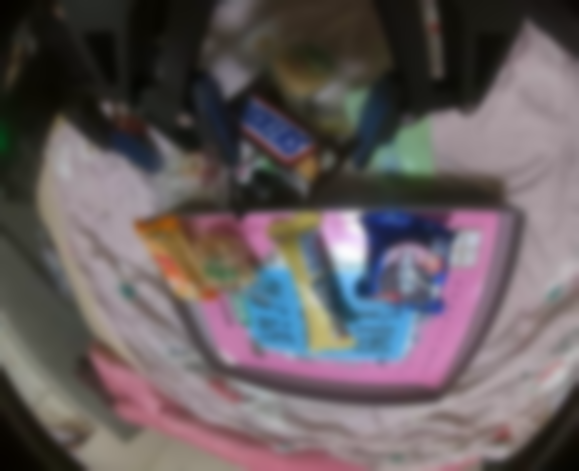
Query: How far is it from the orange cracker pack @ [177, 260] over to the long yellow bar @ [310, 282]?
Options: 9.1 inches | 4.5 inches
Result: 4.5 inches
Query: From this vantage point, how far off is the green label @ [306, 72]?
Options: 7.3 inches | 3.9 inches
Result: 3.9 inches
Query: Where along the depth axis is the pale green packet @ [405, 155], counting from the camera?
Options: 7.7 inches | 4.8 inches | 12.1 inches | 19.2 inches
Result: 4.8 inches
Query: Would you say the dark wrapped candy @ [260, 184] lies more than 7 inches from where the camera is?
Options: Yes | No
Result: No
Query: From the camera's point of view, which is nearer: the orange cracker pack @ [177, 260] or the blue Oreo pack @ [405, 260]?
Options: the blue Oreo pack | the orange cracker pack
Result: the blue Oreo pack
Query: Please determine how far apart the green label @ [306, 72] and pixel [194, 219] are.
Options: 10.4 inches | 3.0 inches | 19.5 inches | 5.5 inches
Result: 5.5 inches
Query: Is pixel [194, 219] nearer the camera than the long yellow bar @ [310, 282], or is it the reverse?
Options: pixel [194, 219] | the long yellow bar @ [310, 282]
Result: the long yellow bar @ [310, 282]
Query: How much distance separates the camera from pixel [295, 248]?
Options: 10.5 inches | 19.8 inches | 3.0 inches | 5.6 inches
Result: 5.6 inches
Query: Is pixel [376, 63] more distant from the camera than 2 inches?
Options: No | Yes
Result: Yes
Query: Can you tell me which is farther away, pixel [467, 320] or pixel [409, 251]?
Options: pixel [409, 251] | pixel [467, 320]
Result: pixel [467, 320]
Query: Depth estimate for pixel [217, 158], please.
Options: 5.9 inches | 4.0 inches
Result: 5.9 inches
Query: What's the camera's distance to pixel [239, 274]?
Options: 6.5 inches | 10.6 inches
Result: 6.5 inches
